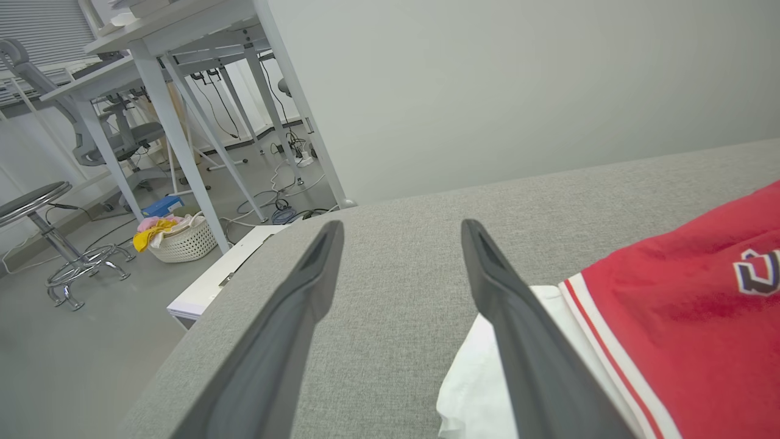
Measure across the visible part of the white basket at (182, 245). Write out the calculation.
True size ≈ 12.1 cm
Opposite edges: (177, 233), (188, 260)
Size in the image = √((188 - 177)² + (260 - 233)²) = 29 px
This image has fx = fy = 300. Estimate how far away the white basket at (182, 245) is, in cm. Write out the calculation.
Depth = focal length × true size / size in the image = 300 × 12.1 / 29 = 125.2 cm
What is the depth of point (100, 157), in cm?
195.4
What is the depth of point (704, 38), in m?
0.438
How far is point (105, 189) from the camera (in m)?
2.397
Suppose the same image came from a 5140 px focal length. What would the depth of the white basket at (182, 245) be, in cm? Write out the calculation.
Depth = focal length × true size / size in the image = 5140 × 12.1 / 29 = 2144.6 cm
